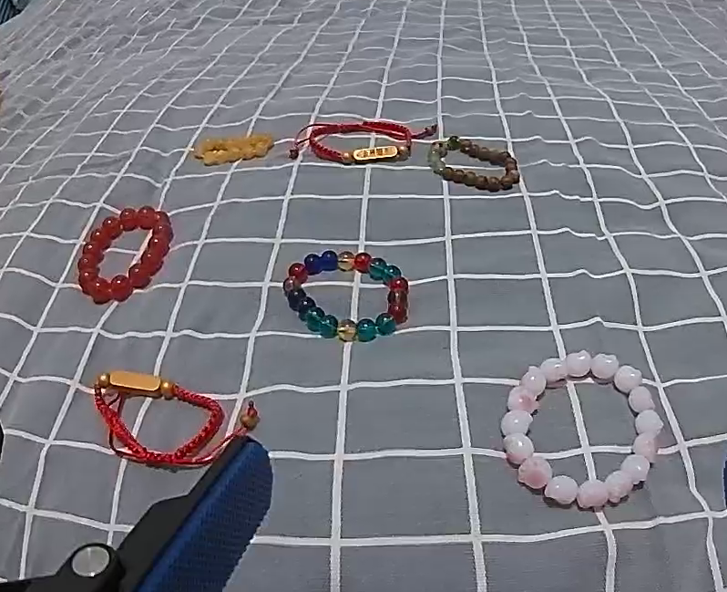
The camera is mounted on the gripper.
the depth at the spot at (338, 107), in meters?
The spot at (338, 107) sits about 0.435 m away.

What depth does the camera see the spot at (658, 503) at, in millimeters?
Looks like 183 mm.

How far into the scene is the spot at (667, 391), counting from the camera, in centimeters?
That's 22.3 cm.

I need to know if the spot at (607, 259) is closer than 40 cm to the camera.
yes

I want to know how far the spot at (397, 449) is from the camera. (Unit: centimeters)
It's about 21.3 cm away.

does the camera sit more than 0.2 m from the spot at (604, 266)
yes

